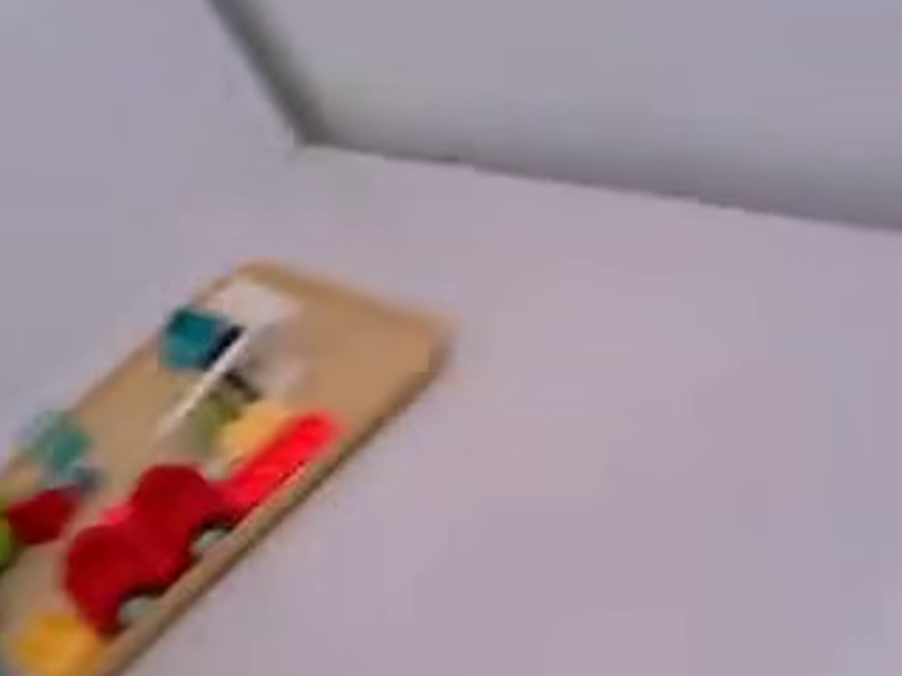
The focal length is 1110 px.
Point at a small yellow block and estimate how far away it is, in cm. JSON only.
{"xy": [52, 646], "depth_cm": 55.7}
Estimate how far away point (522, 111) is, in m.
0.663
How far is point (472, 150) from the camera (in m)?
0.744
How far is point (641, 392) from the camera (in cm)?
48.0
